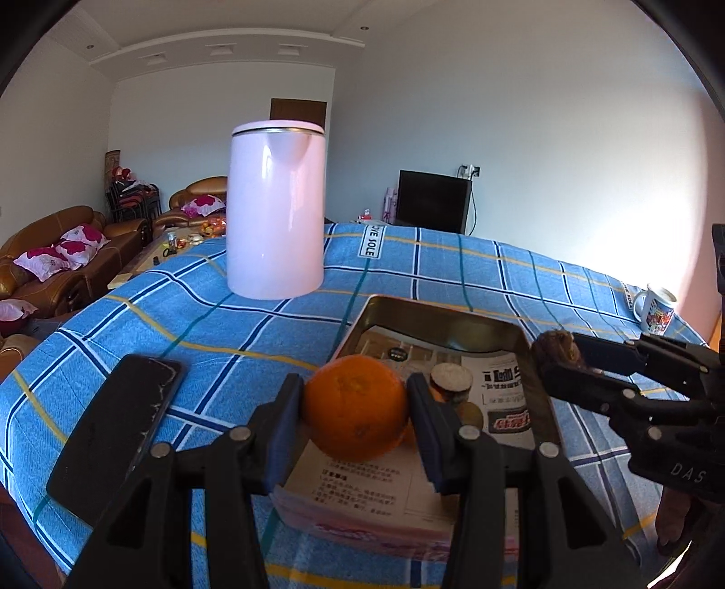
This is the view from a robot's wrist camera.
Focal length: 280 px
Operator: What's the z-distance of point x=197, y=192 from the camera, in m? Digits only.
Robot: 2.937
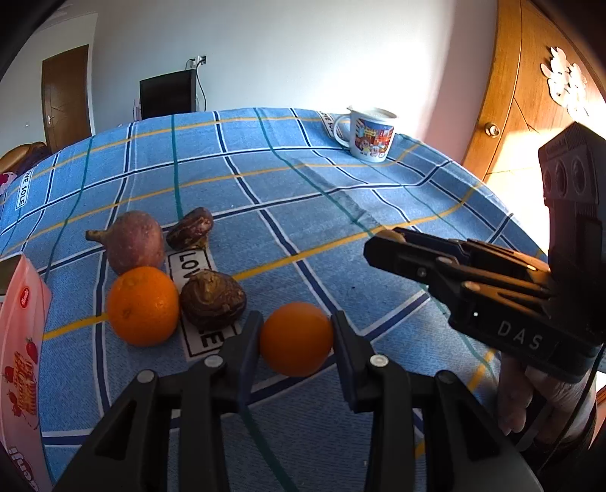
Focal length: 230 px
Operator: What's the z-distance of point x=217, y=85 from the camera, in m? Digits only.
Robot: 1.158
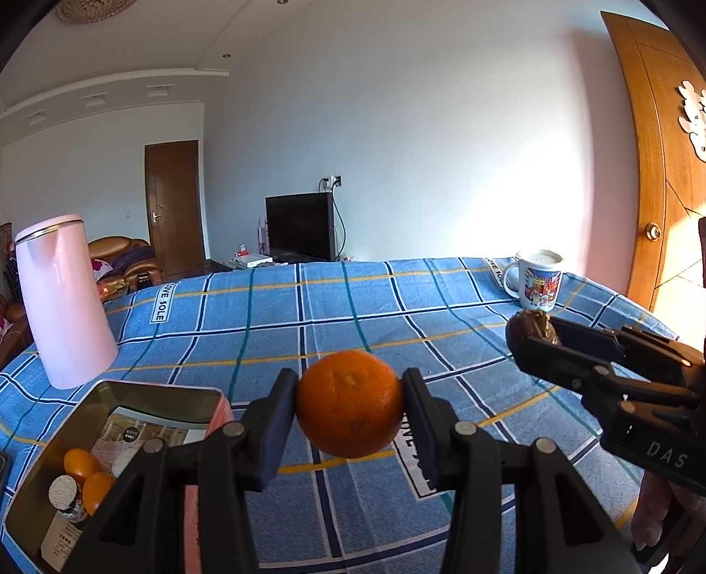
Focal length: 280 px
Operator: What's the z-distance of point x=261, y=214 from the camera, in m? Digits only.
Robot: 2.573
